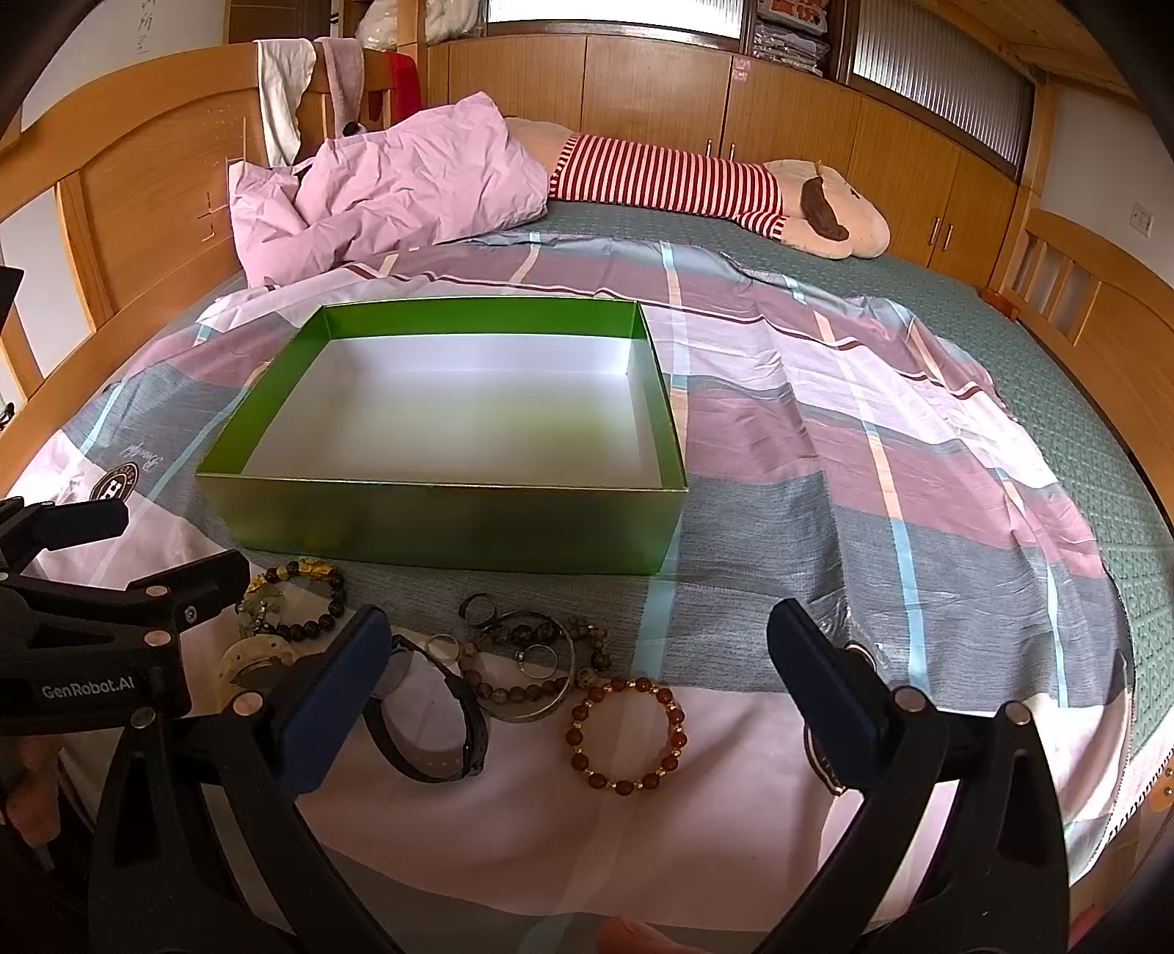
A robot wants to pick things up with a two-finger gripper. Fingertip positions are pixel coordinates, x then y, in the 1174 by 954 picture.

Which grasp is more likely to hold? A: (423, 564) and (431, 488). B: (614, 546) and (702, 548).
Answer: A

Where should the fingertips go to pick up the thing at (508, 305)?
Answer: [[625, 409], [679, 418]]

